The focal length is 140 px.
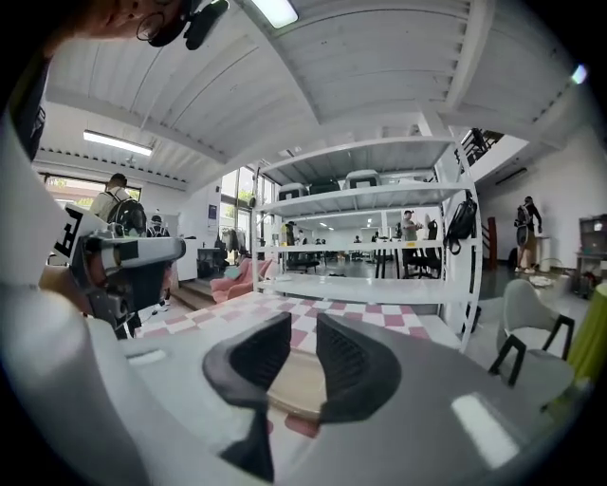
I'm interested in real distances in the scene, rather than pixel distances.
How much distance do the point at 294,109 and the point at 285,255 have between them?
214.9 cm

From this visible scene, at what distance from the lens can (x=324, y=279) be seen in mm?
1645

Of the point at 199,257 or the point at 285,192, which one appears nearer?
the point at 285,192

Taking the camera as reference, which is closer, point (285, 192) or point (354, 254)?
point (285, 192)

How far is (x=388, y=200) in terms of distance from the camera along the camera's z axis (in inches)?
49.53

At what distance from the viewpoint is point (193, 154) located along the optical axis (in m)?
2.22

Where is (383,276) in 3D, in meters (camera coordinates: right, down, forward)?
(1.261, 0.551, 2.086)

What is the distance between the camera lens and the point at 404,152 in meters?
1.06

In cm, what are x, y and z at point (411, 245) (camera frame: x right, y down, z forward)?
(75.5, 2.1, 87.8)

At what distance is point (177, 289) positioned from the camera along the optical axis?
2.60 meters

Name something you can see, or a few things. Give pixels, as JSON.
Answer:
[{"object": "container", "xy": [297, 384]}]

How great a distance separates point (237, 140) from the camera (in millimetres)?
2153

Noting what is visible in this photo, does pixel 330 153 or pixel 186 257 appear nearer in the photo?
pixel 330 153

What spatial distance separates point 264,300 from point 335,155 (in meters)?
1.34

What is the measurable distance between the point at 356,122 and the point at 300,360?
2.46m

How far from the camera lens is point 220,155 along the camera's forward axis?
2411 mm

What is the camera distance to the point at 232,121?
1692 mm

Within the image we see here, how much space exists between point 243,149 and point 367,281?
3.10 meters
